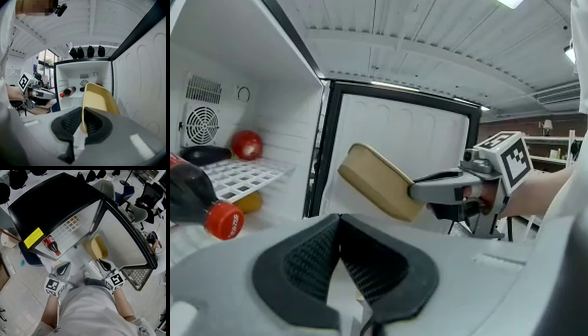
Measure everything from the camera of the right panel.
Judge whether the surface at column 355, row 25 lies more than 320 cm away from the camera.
No.

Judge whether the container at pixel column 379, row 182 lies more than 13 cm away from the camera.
Yes.

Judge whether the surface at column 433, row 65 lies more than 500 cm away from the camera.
No.

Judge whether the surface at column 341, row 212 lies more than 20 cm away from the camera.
Yes.

